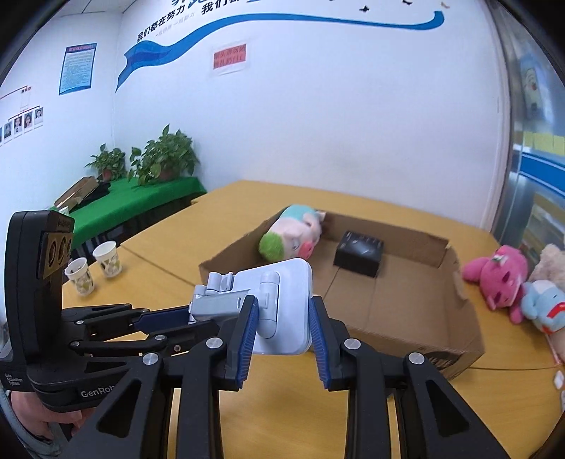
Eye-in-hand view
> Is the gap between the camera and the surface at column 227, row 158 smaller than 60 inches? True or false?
true
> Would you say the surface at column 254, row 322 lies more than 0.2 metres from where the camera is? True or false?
false
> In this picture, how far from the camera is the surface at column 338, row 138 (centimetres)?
roughly 86.1 centimetres
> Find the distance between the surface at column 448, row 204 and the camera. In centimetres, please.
roughly 76.3 centimetres
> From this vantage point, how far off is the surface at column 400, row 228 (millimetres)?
roughly 475 millimetres
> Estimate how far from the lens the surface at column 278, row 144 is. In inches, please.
roughly 38.9 inches
